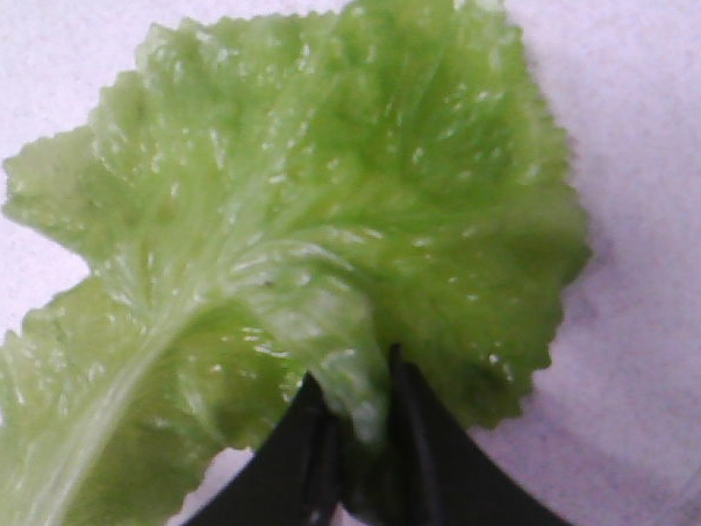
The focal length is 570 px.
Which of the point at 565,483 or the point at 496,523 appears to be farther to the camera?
the point at 565,483

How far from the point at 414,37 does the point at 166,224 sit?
0.07 m

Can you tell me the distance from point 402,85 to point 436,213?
1.10 inches

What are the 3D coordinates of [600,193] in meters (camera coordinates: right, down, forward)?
(0.055, -0.015, 0.125)

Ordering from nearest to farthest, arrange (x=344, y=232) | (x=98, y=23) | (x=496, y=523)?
1. (x=496, y=523)
2. (x=344, y=232)
3. (x=98, y=23)

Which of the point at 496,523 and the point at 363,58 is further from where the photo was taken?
the point at 363,58

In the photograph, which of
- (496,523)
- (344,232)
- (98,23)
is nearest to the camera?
(496,523)

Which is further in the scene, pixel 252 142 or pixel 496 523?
pixel 252 142

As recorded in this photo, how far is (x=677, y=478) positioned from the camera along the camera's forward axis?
0.404 feet

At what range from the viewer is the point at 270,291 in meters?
0.11

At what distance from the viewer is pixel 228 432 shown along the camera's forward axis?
0.11 meters

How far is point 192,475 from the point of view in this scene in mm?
118

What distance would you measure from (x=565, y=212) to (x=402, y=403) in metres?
0.05

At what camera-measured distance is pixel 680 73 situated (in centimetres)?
12.4

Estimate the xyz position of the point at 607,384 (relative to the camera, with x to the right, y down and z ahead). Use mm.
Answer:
(56, 26, 125)

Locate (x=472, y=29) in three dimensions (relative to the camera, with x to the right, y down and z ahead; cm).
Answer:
(2.6, -4.9, 12.1)

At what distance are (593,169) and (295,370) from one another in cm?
7.7

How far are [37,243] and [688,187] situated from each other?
147 mm

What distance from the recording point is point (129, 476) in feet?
0.37

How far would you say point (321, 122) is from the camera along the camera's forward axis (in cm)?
11.6

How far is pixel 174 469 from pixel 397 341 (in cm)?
5.2

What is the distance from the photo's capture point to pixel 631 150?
0.12 meters

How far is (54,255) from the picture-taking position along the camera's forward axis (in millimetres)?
136
